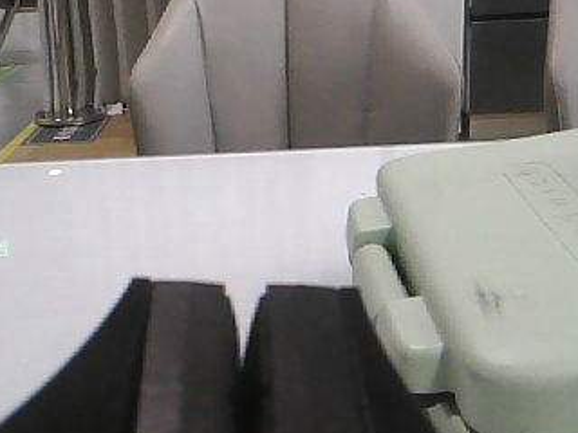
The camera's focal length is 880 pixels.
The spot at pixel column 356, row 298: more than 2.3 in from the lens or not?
yes
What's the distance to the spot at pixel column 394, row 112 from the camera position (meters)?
Close to 1.339 m.
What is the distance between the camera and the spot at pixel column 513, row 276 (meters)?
The spot at pixel column 513, row 276 sits about 0.408 m away.
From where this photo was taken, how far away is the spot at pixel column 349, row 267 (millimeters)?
Approximately 670 mm.
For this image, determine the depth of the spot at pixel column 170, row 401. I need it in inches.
Its depth is about 3.6 in.
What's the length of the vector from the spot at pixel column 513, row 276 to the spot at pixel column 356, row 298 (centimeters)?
About 30.9 cm.
